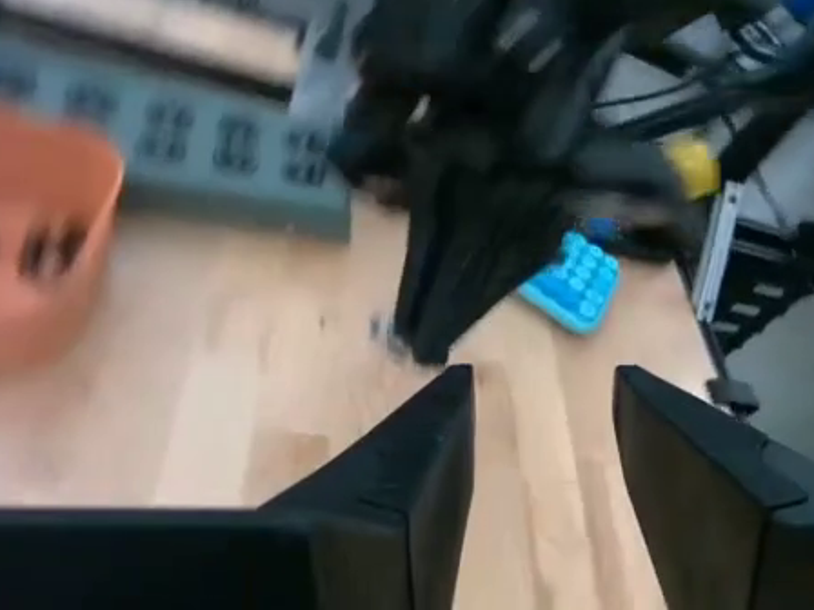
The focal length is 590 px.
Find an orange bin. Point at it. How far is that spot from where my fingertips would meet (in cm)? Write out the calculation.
Where the fingertips would meet: pixel (548, 392), depth ≈ 11.0 cm
Orange bin: pixel (13, 177), depth ≈ 37.5 cm
Forward = object depth - fingertip depth = 37.5 - 11.0 = 26.5 cm
Right of the fingertips ≈ -31.9 cm
Down from the fingertips ≈ -9.1 cm
Straight-line distance = sqrt(forward^2 + right^2 + down^2) = sqrt(26.5^2 + (-31.9)^2 + (-9.1)^2) = 42.5 cm
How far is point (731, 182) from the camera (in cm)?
63.9
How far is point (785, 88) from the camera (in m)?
0.548
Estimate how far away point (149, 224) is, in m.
0.437
